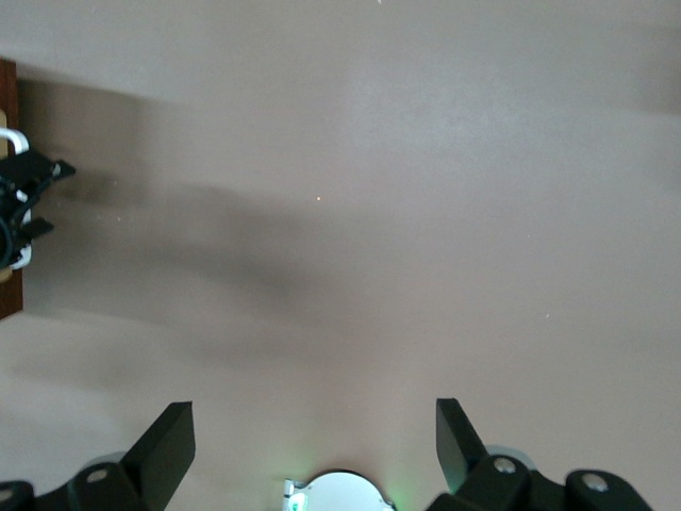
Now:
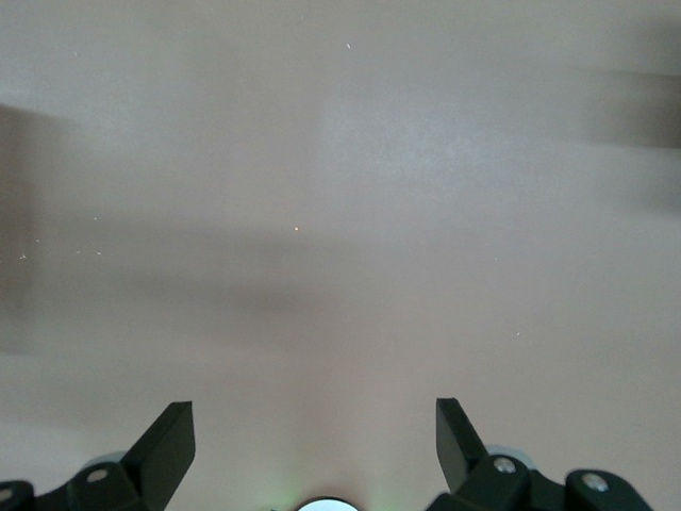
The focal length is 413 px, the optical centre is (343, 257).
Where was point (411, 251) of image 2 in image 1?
[438, 225]
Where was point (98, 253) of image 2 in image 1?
[117, 219]
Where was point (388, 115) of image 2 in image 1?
[420, 78]
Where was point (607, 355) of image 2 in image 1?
[642, 341]
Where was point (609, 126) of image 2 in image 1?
[665, 92]
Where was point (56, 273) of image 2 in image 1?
[77, 237]
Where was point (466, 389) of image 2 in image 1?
[487, 370]
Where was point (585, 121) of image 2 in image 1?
[638, 87]
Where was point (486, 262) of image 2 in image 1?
[518, 239]
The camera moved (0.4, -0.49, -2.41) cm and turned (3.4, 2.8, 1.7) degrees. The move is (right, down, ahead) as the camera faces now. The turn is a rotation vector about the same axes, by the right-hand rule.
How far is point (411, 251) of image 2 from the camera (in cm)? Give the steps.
Same point in image 1: (438, 225)
Lens distortion: small
Corrected for the turn = (438, 225) rotated by (-3.4, -2.8, -1.7) degrees = (416, 247)
Parallax in x = 416 - 411 = 5 px, too small to triangulate
Depth ≈ 63.8 cm
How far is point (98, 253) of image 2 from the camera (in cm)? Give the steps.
Same point in image 1: (117, 219)
Lens distortion: small
Corrected for the turn = (117, 219) rotated by (-3.4, -2.8, -1.7) degrees = (90, 250)
Parallax in x = 90 - 98 = -8 px, too small to triangulate
Depth ≈ 64.6 cm
